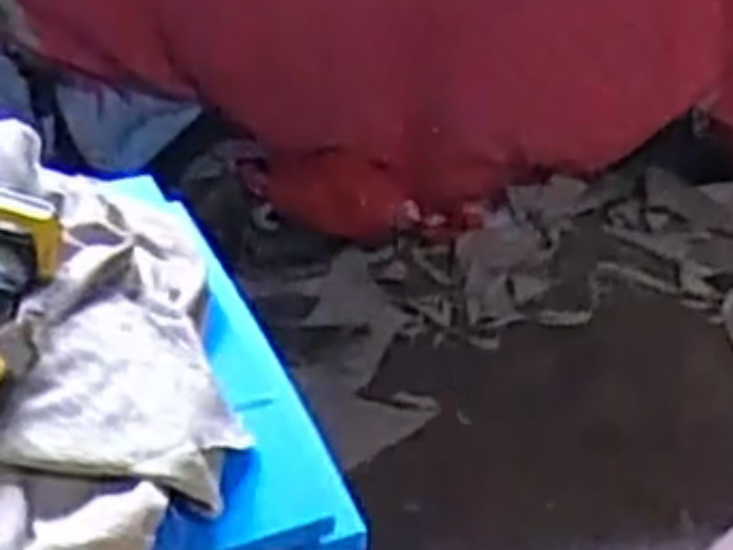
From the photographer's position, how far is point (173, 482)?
102.7cm

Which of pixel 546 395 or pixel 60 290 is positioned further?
pixel 546 395

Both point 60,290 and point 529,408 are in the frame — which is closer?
point 60,290

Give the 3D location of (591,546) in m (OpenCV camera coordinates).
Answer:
(0.285, 0.344, 1.691)

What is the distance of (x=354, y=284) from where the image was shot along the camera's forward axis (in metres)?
2.069

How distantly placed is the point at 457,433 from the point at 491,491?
0.430 feet

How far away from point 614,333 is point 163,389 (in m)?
1.069

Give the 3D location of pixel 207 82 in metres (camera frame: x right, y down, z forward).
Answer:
(-0.242, -0.297, 2.104)

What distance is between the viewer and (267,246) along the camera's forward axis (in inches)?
82.50

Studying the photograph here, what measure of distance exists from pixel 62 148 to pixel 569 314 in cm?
82.8

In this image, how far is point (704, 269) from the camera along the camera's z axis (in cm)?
212.8

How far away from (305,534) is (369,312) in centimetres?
96.2

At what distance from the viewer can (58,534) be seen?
3.302 ft

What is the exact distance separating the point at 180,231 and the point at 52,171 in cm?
14.5

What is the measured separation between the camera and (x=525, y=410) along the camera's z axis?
189.4 cm

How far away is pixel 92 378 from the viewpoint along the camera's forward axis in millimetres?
1095

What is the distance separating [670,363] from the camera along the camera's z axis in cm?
196.2

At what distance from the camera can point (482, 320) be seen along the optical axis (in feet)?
6.681

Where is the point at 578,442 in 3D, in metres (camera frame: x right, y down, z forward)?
(0.292, 0.230, 1.834)

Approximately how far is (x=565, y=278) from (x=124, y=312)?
107.2cm
